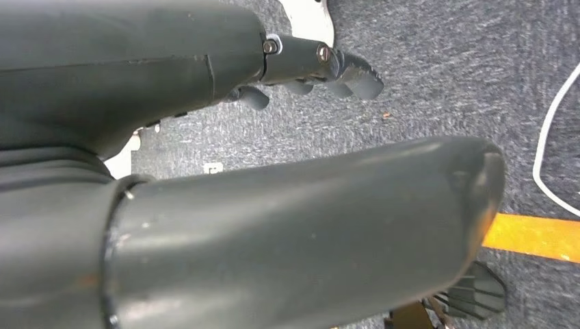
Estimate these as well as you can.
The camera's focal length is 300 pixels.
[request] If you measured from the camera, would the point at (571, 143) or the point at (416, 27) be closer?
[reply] point at (571, 143)
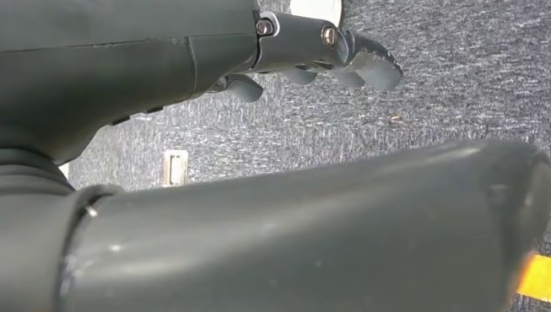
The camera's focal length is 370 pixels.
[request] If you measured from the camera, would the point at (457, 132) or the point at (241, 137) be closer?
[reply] point at (457, 132)
